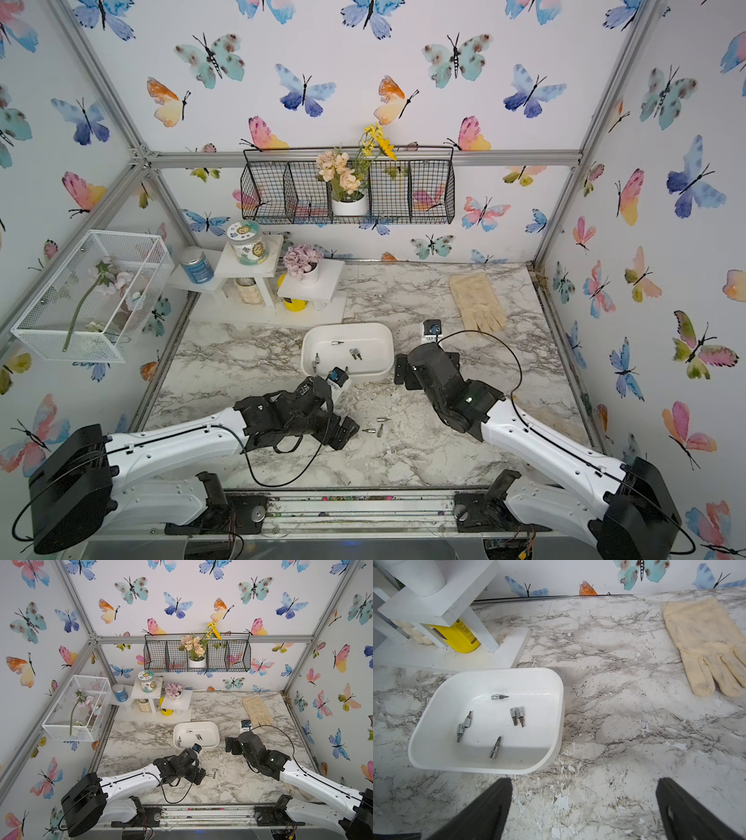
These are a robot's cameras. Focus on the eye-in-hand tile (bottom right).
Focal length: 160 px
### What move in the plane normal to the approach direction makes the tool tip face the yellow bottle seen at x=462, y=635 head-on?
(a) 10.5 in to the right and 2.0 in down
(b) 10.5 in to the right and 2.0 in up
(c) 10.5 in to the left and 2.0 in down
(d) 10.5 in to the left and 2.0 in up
d

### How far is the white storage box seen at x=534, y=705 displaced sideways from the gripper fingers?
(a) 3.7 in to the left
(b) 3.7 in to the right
a

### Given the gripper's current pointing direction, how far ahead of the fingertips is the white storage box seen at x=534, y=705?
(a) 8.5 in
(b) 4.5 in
a

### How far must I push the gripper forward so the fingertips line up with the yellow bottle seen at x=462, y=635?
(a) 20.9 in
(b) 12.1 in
b

